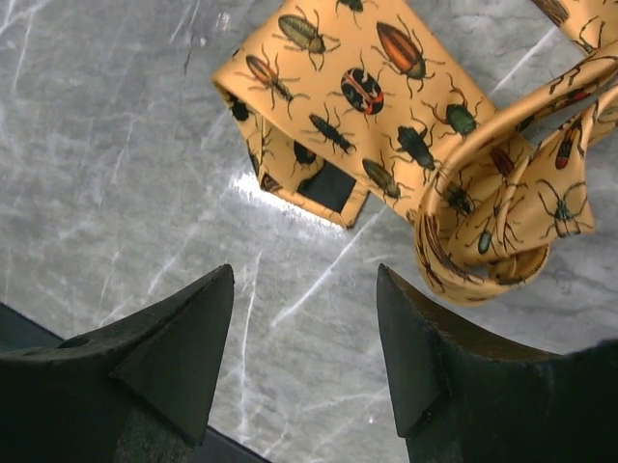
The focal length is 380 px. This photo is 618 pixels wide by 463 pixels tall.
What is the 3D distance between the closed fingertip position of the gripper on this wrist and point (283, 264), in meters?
0.081

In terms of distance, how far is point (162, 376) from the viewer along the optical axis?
0.083 metres

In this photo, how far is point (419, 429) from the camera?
8.6 centimetres

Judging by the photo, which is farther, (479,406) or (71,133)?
(71,133)

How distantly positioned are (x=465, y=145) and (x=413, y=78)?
0.039 m

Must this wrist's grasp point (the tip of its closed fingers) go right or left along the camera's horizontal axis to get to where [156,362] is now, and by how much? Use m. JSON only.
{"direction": "left", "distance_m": 0.029}

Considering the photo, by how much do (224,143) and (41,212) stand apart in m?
0.176

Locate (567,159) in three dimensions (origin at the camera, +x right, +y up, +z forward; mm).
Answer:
(78, 22, 117)

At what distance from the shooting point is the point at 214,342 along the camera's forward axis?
0.123m

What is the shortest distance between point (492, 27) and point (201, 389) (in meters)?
0.186

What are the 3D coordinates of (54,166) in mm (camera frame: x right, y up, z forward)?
(-192, 46, 275)

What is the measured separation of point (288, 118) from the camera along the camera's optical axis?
0.158m

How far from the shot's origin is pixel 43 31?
0.824 feet

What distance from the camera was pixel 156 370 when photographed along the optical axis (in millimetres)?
80

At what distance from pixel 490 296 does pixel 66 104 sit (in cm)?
28.8

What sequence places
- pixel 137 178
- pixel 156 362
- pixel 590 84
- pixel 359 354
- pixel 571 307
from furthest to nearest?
pixel 137 178, pixel 359 354, pixel 571 307, pixel 590 84, pixel 156 362

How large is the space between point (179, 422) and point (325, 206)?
13.6 cm

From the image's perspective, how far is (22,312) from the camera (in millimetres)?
326

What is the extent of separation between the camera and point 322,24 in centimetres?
14.8

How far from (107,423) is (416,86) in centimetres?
15.4

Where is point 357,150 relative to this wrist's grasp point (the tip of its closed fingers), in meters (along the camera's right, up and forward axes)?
(0.024, 0.054, 0.024)

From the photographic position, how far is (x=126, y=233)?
0.872 feet

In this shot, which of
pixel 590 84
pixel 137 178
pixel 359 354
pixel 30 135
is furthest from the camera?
pixel 30 135

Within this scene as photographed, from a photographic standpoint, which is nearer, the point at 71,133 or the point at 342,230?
the point at 342,230

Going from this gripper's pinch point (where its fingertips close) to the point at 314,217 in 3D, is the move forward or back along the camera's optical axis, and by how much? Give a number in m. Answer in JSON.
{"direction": "forward", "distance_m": 0.067}

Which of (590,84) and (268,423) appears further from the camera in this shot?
(268,423)

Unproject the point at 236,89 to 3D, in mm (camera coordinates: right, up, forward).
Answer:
(-33, 58, 157)
